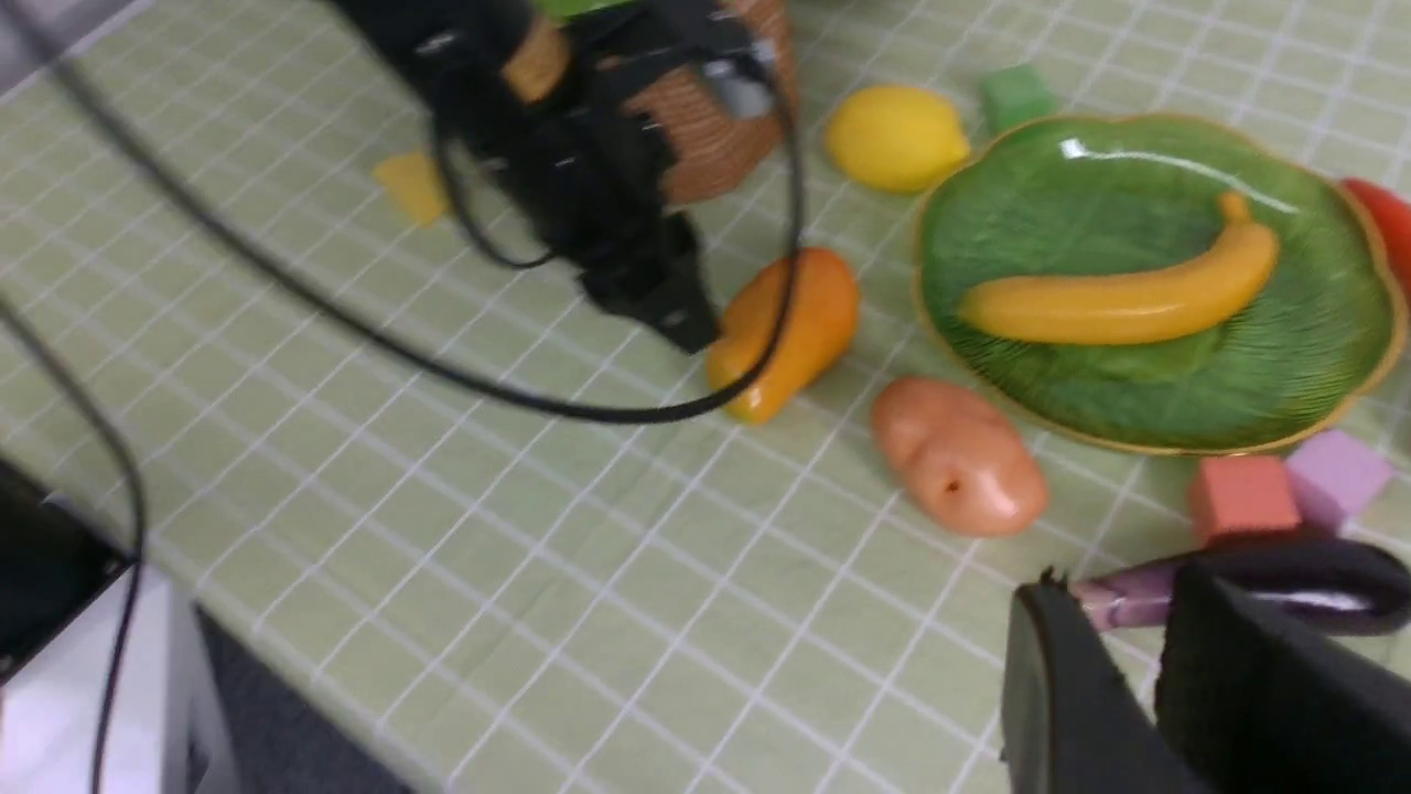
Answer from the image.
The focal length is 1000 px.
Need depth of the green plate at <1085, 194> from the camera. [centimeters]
62 centimeters
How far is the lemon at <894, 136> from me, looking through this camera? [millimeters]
618 millimeters
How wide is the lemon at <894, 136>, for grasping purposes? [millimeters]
88 millimeters
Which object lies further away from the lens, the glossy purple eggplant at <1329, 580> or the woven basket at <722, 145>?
The woven basket
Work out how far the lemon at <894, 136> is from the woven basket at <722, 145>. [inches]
4 inches
